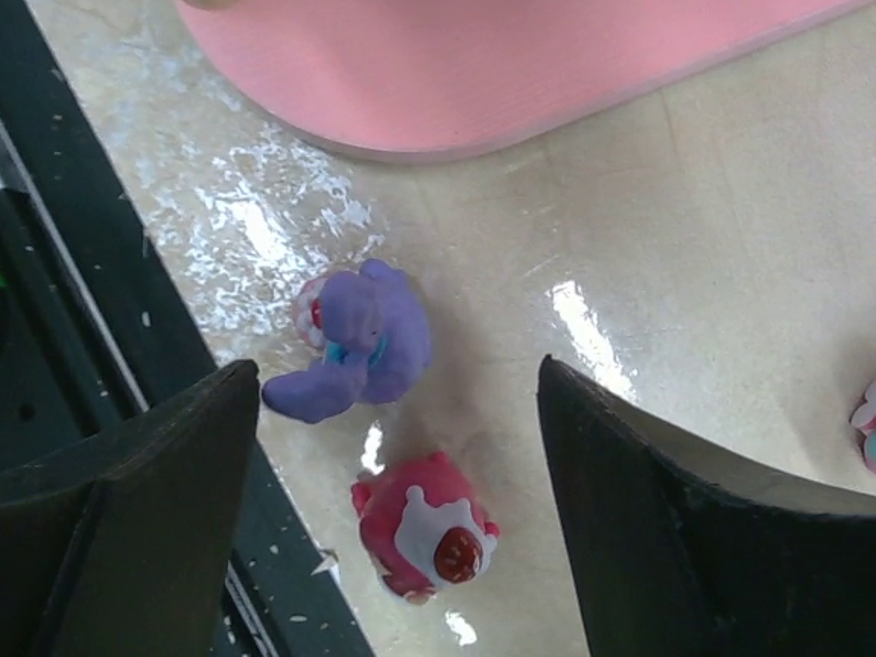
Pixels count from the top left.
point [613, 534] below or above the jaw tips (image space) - below
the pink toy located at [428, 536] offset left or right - right 0.3 in
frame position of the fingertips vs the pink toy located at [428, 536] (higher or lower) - higher
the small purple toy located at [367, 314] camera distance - 5.5 in
